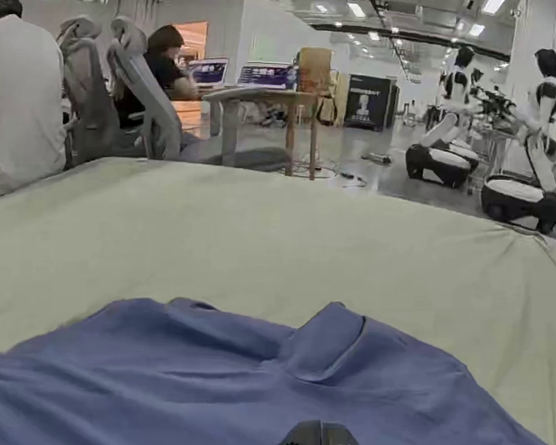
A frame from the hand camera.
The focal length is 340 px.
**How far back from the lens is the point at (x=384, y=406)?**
25.1 cm

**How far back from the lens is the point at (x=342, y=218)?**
74.3 cm

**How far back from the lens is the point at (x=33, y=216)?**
71.2 cm

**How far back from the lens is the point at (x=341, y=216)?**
75.1 cm

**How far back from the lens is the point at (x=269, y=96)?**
177.0 cm

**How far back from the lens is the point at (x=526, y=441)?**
19.3 cm

